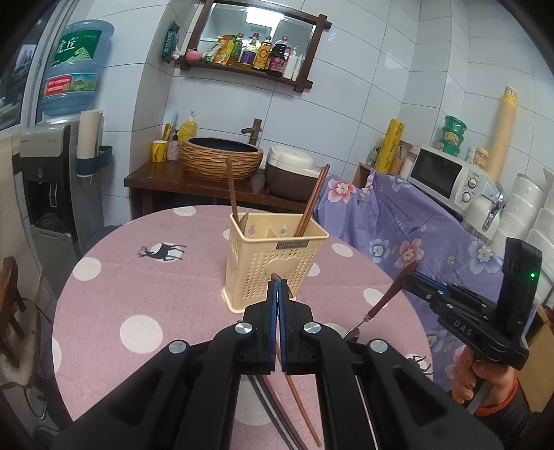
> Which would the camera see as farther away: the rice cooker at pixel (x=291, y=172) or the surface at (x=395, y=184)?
surface at (x=395, y=184)
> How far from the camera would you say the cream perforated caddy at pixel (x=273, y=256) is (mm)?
294
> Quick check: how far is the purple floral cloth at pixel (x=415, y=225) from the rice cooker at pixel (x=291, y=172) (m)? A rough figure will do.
0.63
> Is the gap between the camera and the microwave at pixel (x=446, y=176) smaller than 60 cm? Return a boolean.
false
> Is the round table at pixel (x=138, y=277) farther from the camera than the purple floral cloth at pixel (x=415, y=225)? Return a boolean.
false
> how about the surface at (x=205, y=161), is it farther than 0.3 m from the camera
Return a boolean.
true
